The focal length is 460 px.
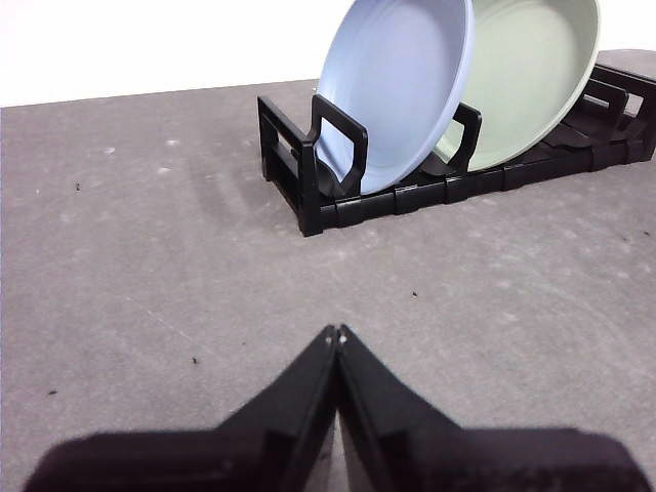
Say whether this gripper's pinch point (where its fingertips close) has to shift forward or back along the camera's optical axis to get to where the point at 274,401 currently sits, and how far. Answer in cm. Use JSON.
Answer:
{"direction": "back", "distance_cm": 4.4}

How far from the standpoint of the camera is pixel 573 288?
1.061ft

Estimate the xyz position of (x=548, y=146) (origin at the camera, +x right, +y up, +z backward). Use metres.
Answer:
(0.217, 0.103, -0.476)

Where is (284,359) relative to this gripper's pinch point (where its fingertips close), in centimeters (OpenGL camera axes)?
(-3.0, -3.8, -13.5)

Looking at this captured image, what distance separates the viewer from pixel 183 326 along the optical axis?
288 mm

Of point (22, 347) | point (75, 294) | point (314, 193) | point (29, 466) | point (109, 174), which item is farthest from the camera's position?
point (109, 174)

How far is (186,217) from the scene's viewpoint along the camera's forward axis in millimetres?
393

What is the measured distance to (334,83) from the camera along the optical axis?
1.511 ft

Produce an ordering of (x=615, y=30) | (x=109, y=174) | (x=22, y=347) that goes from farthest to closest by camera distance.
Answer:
(x=615, y=30)
(x=109, y=174)
(x=22, y=347)

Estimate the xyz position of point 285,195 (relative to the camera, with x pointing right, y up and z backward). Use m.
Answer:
(-0.046, 0.047, -0.422)

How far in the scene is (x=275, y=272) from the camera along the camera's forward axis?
1.096 ft

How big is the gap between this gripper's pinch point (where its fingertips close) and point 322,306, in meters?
0.173

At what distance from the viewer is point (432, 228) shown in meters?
0.386

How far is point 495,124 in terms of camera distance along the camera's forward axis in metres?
0.429

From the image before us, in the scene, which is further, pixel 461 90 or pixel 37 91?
pixel 37 91

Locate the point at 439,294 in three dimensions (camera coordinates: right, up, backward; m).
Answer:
(0.070, -0.033, -0.316)

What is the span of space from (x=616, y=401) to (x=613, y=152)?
0.324 meters

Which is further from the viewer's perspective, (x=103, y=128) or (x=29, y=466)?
(x=103, y=128)

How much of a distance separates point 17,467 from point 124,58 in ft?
1.866

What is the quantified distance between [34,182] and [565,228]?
477 millimetres

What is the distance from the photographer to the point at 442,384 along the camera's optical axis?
25.5cm

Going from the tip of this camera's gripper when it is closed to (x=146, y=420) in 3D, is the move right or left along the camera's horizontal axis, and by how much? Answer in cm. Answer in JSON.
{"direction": "left", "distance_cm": 9.5}

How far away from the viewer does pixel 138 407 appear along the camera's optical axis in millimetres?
240

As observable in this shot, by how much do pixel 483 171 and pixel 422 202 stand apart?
6.7 cm

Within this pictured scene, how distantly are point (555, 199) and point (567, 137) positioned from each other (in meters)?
0.111

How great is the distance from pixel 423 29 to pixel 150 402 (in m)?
0.340

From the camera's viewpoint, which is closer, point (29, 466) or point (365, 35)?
point (29, 466)
